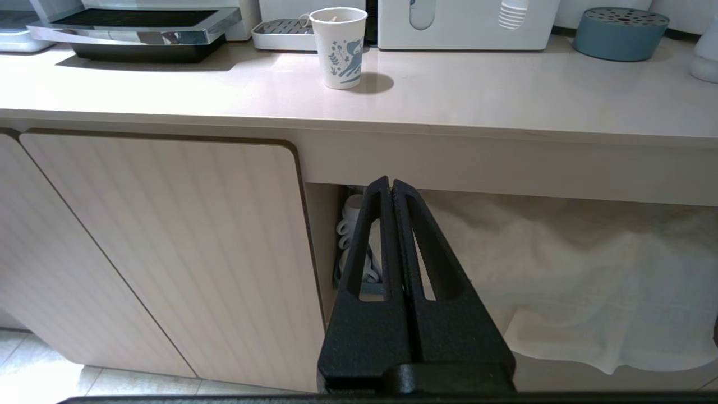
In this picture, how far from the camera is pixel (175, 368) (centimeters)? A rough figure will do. Around 105 cm.
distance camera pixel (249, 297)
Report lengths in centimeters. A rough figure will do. Close to 73 cm.
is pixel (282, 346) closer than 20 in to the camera No
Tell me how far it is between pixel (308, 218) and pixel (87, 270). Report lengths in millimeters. The distance is about 521 mm.
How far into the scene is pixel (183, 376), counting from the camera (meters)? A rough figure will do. Around 1.08 m.
